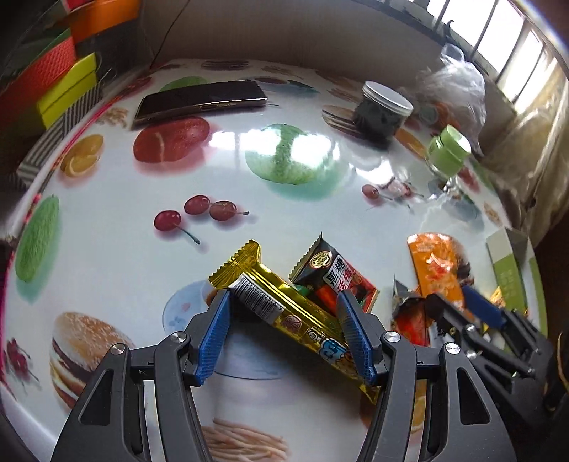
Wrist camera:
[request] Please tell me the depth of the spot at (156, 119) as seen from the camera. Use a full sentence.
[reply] Along the camera's viewing axis, the spot at (156, 119) is 19.0 centimetres out.
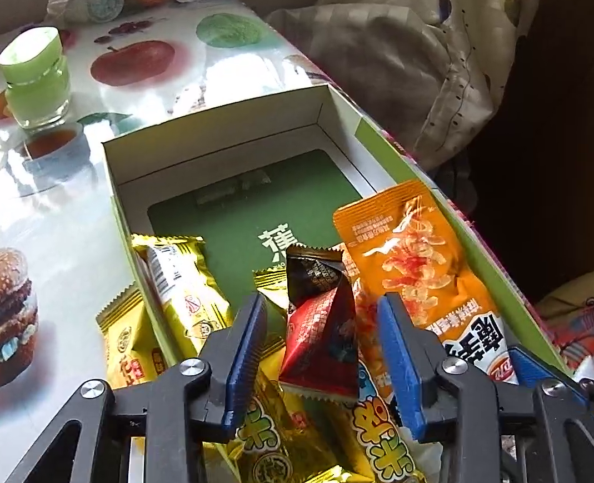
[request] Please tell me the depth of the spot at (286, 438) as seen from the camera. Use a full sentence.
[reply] Along the camera's viewing axis, the spot at (286, 438) is 9.6 centimetres out.
